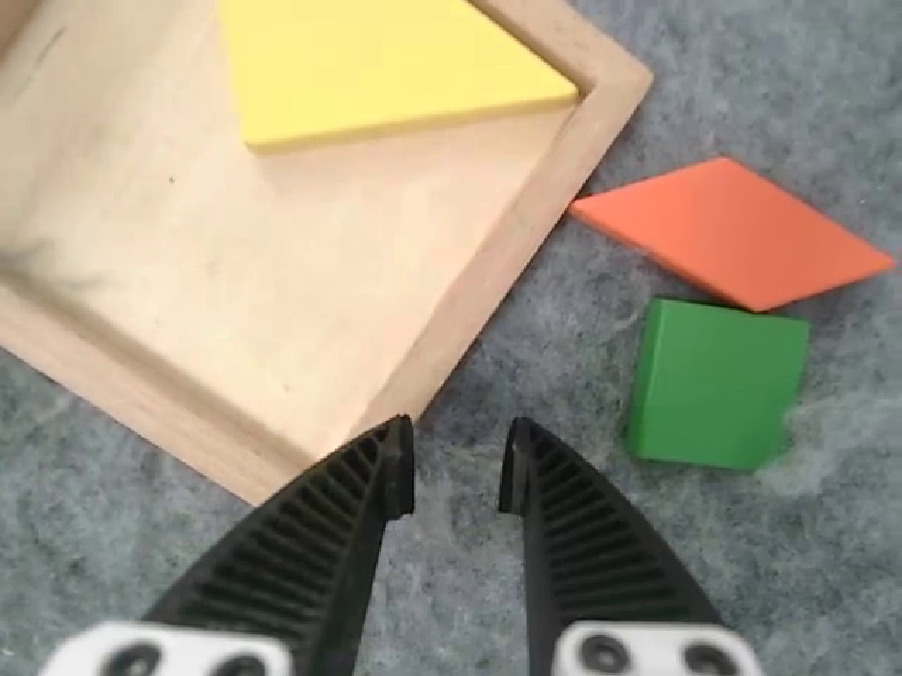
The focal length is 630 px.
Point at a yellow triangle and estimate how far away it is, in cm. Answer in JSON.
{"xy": [382, 64], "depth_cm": 12.8}
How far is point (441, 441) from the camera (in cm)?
14.5
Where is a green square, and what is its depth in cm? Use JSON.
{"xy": [718, 385], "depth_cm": 14.1}
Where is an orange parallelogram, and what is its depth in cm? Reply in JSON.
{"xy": [733, 233], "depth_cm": 13.8}
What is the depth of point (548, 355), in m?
0.146
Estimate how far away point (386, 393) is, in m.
0.136
